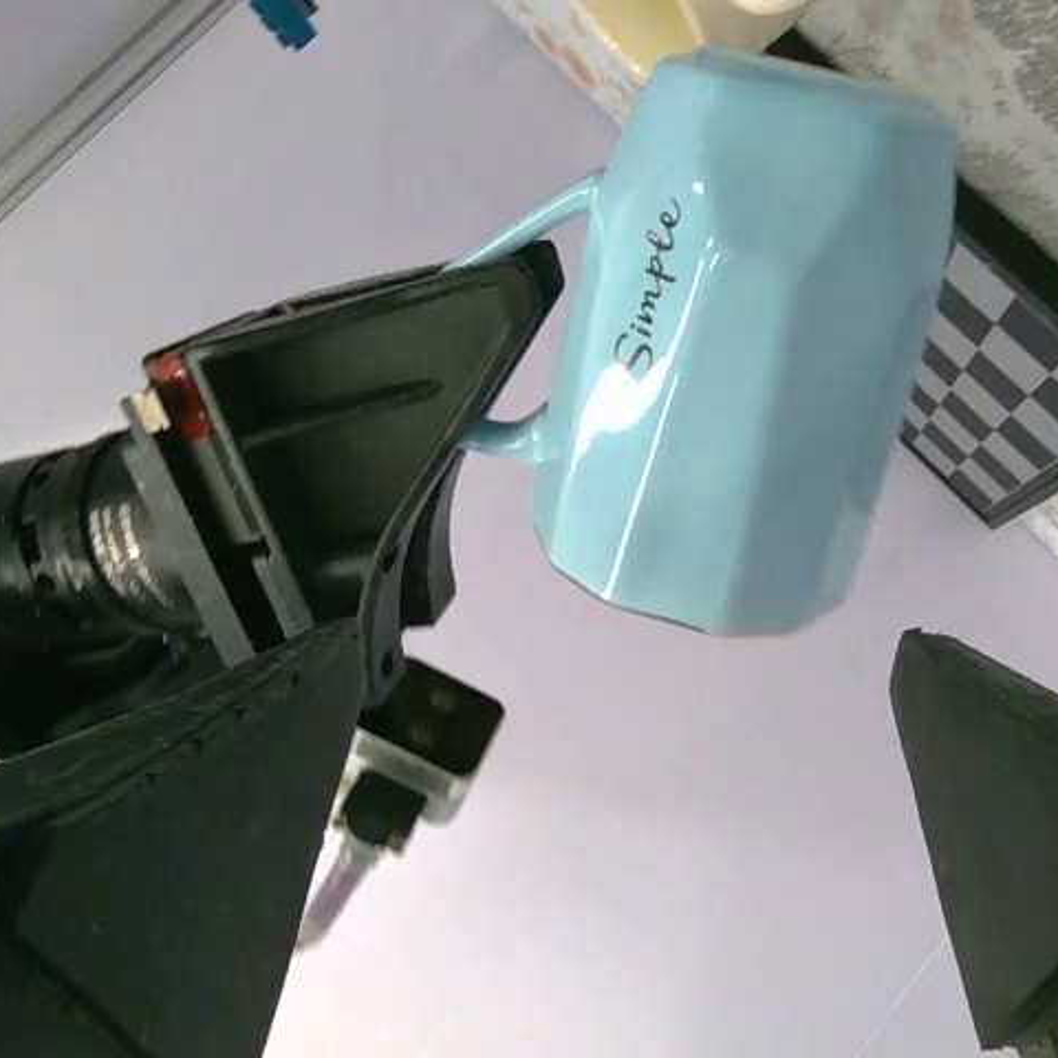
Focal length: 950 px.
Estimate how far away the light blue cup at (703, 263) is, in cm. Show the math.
Actual size ≈ 11.1 cm
Opposite edges: (603, 599), (765, 59)
Apparent size = √((765 - 603)² + (599 - 59)²) = 564 px
Distance from the camera = focal length × actual size / apparent size = 950 × 11.1 / 564 = 18.7 cm
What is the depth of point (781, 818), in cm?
69.4
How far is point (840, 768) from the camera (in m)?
0.697
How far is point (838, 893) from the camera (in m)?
0.684
